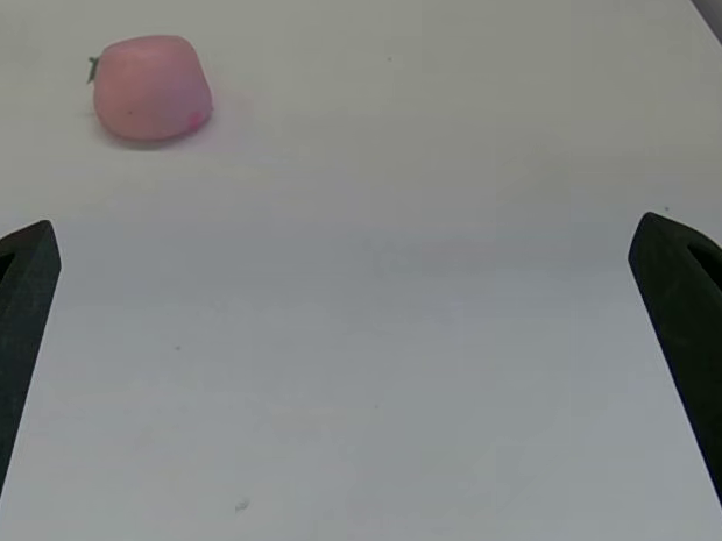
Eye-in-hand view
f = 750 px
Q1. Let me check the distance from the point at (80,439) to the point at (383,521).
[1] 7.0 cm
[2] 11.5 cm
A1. 2

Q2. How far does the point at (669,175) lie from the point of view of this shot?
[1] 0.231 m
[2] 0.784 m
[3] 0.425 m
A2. 3

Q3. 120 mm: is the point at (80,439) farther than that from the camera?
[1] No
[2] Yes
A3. 2

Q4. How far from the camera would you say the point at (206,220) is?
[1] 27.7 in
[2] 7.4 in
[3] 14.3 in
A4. 3

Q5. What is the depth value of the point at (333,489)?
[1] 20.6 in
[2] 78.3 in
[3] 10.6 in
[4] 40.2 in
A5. 3

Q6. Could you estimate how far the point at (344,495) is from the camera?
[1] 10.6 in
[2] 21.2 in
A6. 1

